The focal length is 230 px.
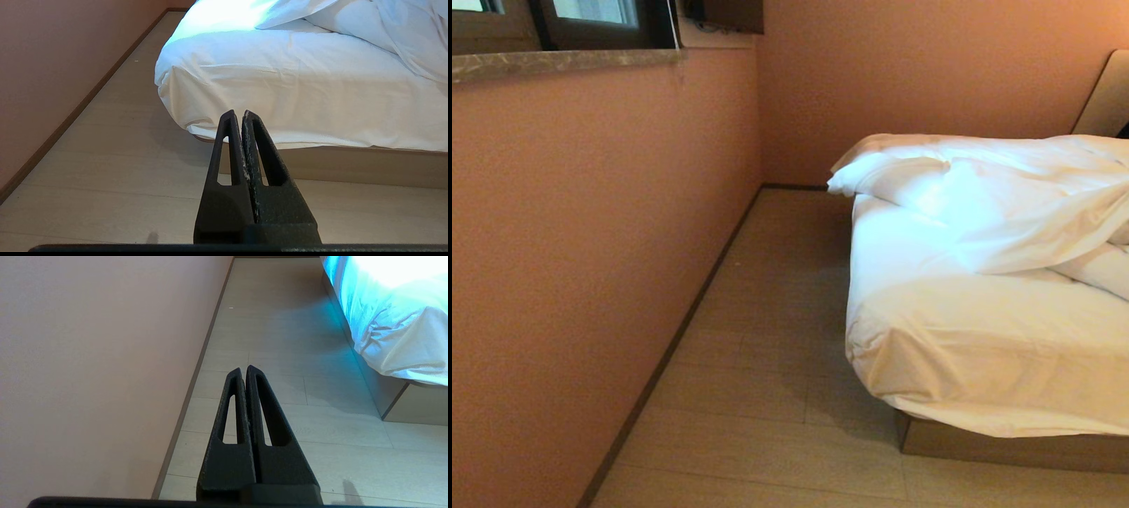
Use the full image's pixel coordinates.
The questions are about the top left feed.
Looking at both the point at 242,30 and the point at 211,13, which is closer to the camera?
the point at 242,30

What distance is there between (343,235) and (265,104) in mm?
563

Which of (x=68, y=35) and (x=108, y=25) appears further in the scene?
(x=108, y=25)

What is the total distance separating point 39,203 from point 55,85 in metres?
0.584

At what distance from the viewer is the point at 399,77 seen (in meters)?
0.567

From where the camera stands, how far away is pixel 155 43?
197.2 cm

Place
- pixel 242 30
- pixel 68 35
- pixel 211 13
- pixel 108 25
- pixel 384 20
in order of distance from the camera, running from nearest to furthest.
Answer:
1. pixel 384 20
2. pixel 242 30
3. pixel 211 13
4. pixel 68 35
5. pixel 108 25

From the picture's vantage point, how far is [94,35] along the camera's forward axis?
140.5 cm

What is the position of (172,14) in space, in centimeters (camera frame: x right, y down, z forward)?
(-57.6, -123.2, 246.9)

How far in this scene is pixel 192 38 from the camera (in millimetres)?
681

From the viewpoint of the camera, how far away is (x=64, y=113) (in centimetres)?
121.3

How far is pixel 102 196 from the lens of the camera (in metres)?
0.935

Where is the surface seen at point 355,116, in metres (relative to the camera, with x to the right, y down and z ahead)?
(0.373, -0.030, 0.645)

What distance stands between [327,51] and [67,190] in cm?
111.7

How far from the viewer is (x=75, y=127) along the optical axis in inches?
48.61

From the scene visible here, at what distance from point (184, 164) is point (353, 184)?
732 millimetres

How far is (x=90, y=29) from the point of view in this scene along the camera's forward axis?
1.367 metres
